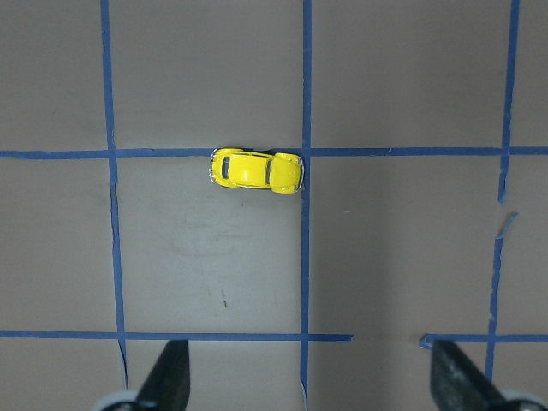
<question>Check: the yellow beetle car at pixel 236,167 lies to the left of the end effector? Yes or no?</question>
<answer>Yes</answer>
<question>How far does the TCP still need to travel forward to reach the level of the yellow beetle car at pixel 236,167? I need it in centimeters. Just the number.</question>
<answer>30.7</answer>
